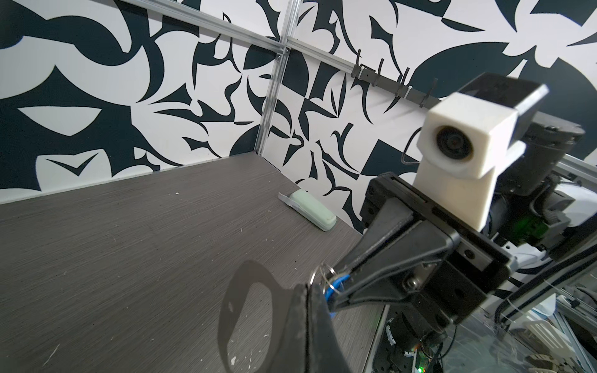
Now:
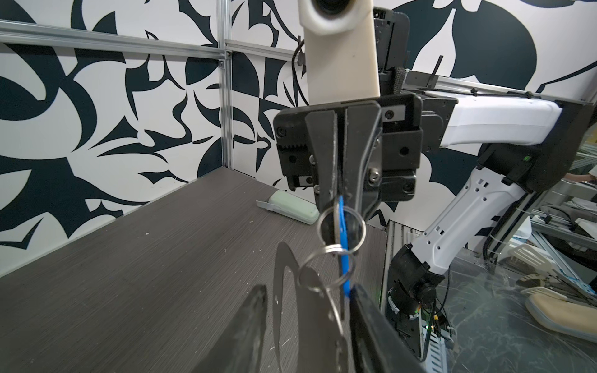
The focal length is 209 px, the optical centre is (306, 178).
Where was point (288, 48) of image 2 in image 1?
[345, 58]
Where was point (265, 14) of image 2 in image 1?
[331, 22]
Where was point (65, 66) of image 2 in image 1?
[151, 28]
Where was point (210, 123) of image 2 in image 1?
[254, 109]
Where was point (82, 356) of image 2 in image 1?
[105, 282]
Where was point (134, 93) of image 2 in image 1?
[198, 65]
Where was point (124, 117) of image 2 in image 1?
[184, 84]
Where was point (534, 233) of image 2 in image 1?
[556, 313]
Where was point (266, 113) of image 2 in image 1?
[307, 113]
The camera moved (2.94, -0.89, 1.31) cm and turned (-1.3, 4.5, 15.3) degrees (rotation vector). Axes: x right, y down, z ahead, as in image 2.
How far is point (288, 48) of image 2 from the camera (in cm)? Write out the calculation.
In image 1: (345, 58)
Lens distortion: small, but non-square pixels can throw off triangulation
Depth: about 68.7 cm
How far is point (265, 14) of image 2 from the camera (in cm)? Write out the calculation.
In image 1: (331, 22)
Lens distortion: small, but non-square pixels can throw off triangulation
Depth: about 68.0 cm
